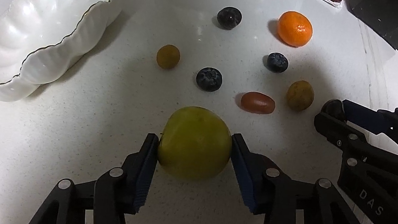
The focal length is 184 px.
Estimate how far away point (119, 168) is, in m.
0.075
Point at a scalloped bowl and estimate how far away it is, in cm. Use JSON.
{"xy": [47, 31], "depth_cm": 21.1}
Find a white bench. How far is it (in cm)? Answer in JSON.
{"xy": [77, 151], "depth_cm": 13.0}
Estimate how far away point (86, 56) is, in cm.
18.8
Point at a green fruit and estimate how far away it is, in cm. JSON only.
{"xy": [195, 142], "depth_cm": 9.3}
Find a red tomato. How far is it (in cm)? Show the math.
Position in the image: (257, 102)
Edges: (256, 113), (259, 92)
Size in the image = √((259 − 256)² + (113 − 92)²) = 21 px
Real size ≈ 1.7 cm
Depth = focal length × real size ÷ size in the image = 184 × 1.7 ÷ 21 = 14.9 cm
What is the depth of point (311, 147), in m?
0.132
